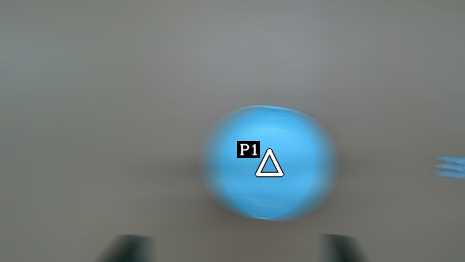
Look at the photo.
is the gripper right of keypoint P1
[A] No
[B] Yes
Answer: A
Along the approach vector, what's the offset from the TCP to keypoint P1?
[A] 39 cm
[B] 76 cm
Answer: A
